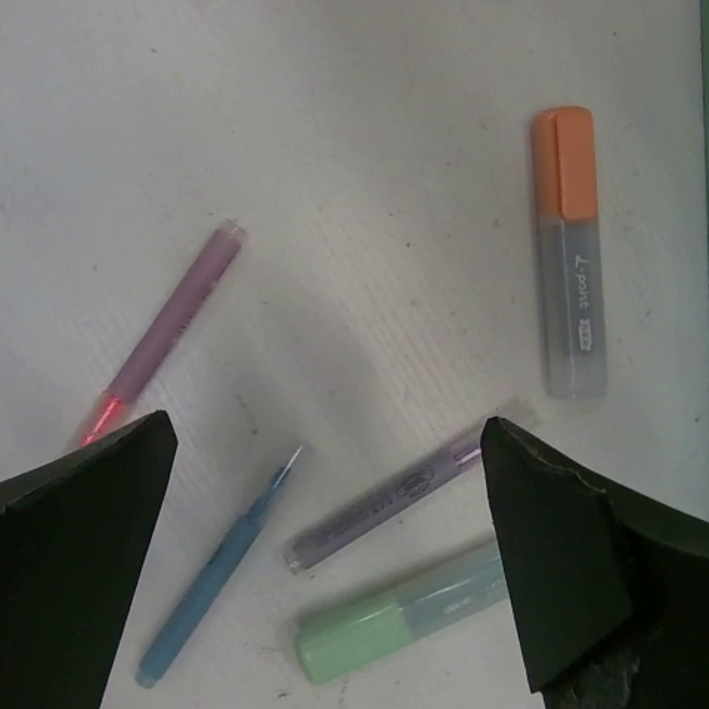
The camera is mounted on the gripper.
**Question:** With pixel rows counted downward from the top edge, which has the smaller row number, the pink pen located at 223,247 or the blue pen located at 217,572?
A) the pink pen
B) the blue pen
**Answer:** A)

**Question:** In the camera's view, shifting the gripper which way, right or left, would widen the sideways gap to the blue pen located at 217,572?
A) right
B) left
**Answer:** A)

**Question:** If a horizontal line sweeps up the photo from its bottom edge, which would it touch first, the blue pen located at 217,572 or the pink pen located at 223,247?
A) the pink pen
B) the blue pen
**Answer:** B)

